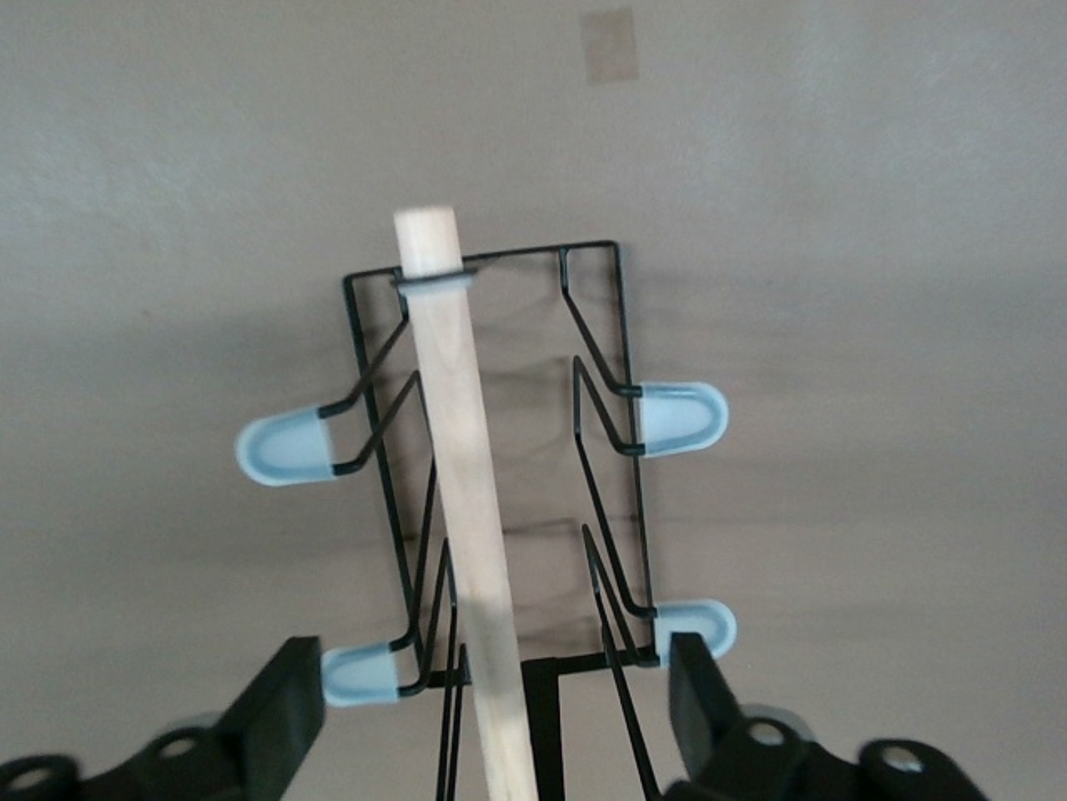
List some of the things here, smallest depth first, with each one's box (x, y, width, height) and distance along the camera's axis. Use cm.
wooden dowel: [395, 207, 142, 594]; 14.3 cm
black wire rack: [317, 240, 345, 559]; 35.8 cm

